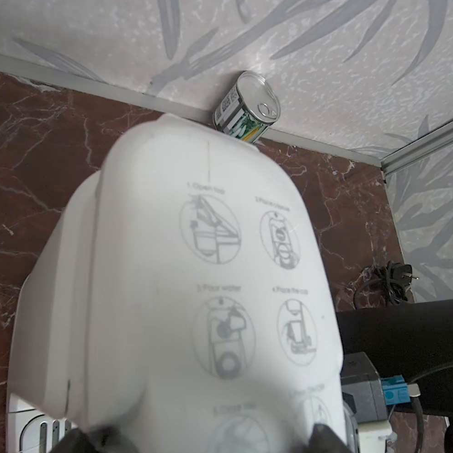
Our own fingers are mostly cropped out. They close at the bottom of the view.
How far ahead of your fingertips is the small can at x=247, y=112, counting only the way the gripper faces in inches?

15.2 inches

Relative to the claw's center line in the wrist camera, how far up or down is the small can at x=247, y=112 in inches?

3.0 inches up

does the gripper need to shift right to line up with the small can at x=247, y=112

yes

